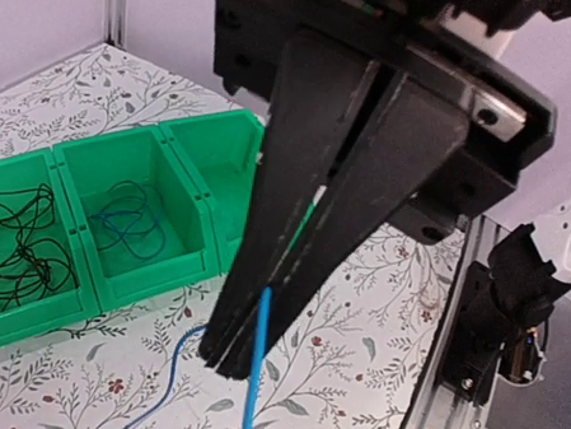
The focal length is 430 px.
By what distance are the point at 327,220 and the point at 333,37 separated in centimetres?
4.4

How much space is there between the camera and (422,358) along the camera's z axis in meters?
0.440

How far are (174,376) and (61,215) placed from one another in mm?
176

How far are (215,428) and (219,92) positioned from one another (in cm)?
55.1

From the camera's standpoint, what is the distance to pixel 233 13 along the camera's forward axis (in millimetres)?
105

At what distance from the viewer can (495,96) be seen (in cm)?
10.6

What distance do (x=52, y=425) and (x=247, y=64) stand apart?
1.094ft

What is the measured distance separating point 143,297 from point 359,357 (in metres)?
0.222

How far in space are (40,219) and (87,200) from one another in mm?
60

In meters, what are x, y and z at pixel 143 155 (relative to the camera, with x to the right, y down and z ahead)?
(-0.162, -0.068, 0.474)

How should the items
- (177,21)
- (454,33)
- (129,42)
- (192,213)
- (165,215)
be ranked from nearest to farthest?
(454,33), (192,213), (165,215), (177,21), (129,42)

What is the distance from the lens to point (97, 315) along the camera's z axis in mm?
349

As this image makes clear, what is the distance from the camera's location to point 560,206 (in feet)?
1.187

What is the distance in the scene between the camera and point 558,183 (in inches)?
21.94

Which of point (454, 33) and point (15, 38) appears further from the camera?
point (15, 38)

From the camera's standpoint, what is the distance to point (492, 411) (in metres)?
0.410

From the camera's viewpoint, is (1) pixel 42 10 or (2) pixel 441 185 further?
(1) pixel 42 10

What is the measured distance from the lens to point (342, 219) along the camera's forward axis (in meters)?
0.093

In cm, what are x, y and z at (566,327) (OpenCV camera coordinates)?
(40.8, 15.6, 52.3)

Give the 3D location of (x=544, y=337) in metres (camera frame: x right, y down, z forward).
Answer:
(0.346, 0.157, 0.490)

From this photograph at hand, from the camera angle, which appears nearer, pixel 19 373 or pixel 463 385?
pixel 19 373

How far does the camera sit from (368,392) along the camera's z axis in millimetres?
397

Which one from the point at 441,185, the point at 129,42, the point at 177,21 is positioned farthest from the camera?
the point at 129,42
